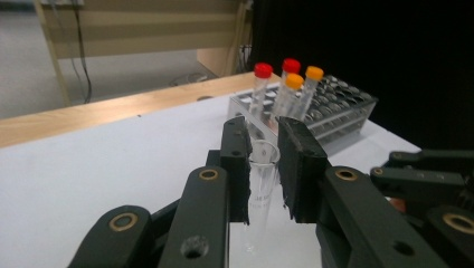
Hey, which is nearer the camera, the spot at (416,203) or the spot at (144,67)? spot at (416,203)
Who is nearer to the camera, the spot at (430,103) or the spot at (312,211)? spot at (312,211)
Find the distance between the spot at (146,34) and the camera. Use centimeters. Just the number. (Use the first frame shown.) 144.3
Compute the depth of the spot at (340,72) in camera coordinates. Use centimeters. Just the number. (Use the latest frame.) 114.6
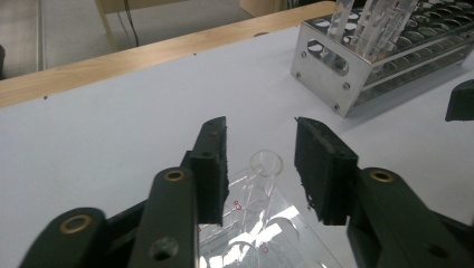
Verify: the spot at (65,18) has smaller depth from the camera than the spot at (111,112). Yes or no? no
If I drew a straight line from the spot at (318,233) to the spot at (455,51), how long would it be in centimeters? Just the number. 32.4
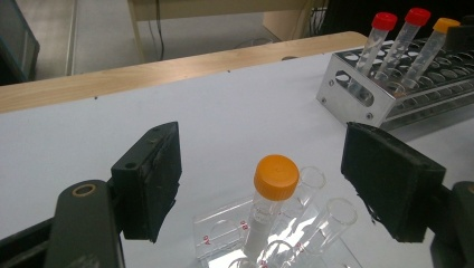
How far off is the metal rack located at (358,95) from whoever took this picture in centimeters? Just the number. 29.6
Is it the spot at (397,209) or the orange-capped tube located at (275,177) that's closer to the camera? spot at (397,209)
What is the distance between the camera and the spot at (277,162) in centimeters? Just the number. 11.9
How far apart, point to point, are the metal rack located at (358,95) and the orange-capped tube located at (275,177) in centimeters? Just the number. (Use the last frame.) 23.5
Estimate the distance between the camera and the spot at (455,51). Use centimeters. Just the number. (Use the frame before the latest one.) 32.3
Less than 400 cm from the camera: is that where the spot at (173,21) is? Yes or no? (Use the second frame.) yes
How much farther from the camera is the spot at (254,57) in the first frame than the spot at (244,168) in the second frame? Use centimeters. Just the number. 126.8
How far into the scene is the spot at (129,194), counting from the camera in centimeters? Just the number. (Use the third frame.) 6.8
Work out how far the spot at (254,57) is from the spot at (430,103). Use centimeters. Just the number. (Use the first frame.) 93.4
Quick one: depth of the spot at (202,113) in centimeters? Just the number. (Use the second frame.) 28.1
